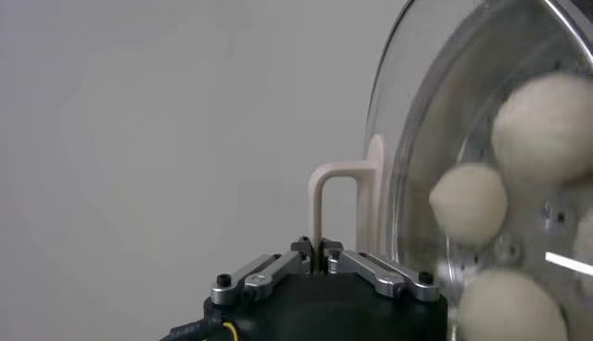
Question: Who's closer to the camera, pixel (455, 189) or pixel (192, 69)?
1) pixel (192, 69)
2) pixel (455, 189)
Answer: 2

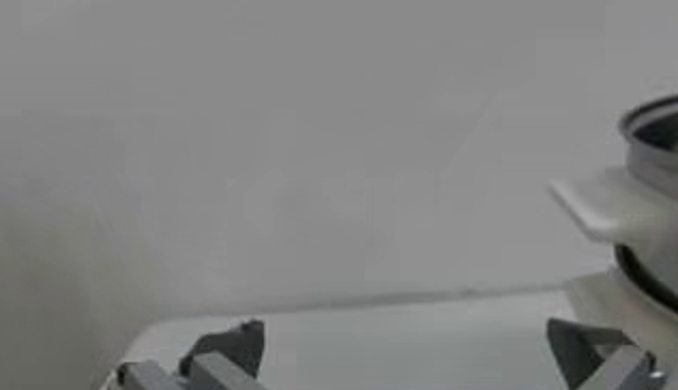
Question: Who's closer to the camera, pixel (674, 226) or pixel (52, 48)?
1) pixel (52, 48)
2) pixel (674, 226)
Answer: 2

